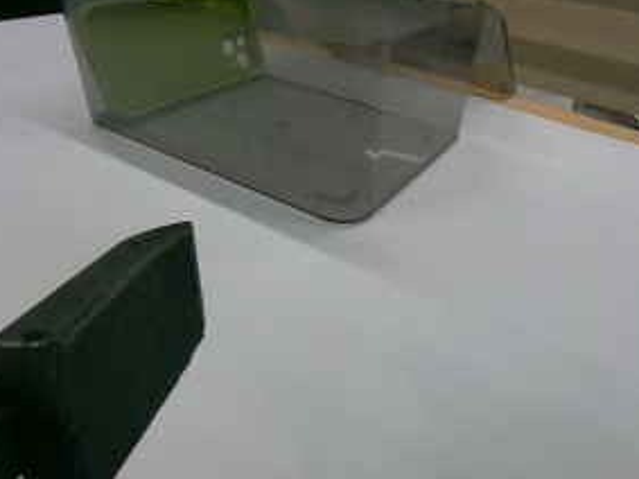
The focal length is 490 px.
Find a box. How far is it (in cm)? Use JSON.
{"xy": [272, 107], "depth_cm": 25.0}
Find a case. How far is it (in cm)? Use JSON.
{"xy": [165, 48], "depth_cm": 26.8}
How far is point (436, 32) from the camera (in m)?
0.262
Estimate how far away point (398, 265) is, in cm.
24.5
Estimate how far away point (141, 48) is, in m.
0.279
